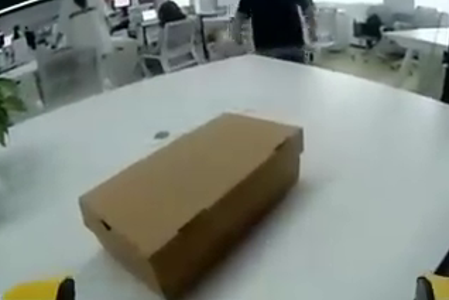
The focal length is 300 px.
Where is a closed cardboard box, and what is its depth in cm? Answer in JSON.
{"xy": [189, 200], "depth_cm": 32.3}
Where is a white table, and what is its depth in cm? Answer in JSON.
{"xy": [342, 251], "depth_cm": 34.8}
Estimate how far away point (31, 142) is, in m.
0.749
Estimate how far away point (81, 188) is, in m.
0.516
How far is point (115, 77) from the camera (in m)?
2.853
